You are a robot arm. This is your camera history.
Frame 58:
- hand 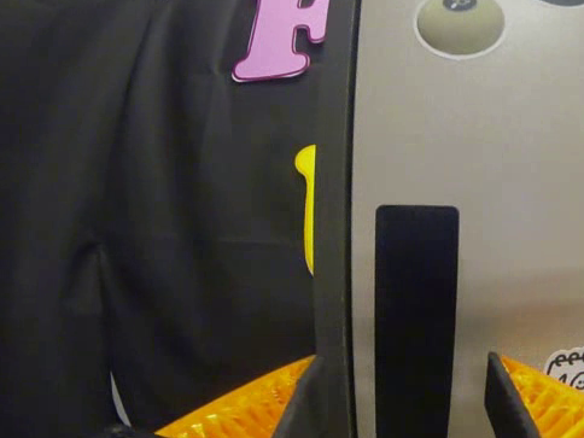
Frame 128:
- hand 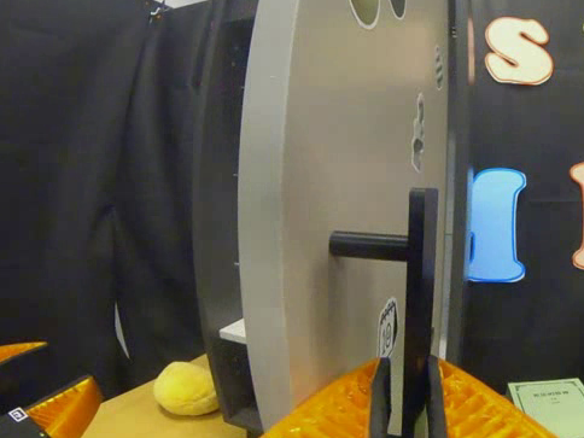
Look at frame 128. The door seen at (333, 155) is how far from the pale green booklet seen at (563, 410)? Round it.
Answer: 28 in
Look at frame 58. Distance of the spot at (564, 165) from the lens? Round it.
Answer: 5 in
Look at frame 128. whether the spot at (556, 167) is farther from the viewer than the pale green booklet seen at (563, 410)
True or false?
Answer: True
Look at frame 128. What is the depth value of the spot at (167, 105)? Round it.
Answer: 35 in
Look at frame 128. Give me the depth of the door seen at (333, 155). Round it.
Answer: 5 in
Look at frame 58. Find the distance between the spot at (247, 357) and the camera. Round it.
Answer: 31 in
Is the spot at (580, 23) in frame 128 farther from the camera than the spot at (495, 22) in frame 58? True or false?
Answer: True
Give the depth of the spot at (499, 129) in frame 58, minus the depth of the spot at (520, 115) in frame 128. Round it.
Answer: -25 in
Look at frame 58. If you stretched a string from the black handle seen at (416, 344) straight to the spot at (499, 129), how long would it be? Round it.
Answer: 4 in
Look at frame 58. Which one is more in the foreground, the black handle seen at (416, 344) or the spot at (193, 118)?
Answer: The black handle seen at (416, 344)
